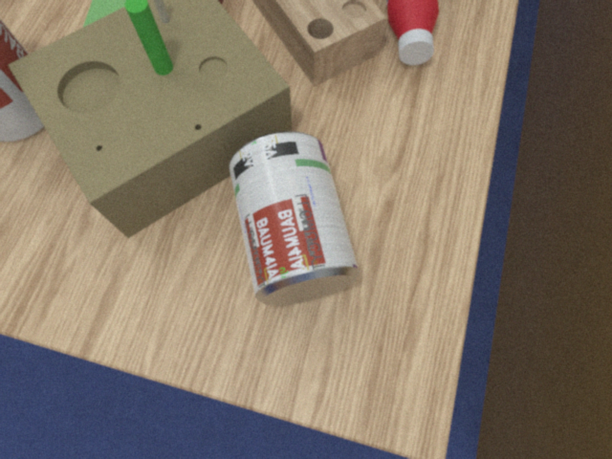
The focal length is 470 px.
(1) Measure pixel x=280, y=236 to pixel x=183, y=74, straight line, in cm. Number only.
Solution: 14.8
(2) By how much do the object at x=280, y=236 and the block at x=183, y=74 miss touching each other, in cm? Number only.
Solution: 1.2
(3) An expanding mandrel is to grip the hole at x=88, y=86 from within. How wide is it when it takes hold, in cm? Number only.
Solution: 4.6
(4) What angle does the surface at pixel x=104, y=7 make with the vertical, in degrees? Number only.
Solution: 90
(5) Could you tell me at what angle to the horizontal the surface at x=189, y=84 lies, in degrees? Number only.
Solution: 0
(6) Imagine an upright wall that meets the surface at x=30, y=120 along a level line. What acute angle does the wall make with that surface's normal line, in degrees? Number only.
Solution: 90
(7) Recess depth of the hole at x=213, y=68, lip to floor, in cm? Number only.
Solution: 0.3
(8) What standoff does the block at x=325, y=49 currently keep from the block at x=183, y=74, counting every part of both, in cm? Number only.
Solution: 4.6
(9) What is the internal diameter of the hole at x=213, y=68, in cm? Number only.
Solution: 2.1
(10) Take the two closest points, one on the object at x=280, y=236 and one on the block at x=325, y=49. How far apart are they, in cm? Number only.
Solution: 8.4
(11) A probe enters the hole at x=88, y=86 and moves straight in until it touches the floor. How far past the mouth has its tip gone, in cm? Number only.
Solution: 0.8
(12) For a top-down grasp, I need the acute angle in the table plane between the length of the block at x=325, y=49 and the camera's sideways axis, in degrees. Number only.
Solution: 59
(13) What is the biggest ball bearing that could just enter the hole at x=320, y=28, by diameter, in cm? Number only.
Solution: 2.2
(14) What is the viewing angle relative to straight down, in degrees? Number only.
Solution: 20
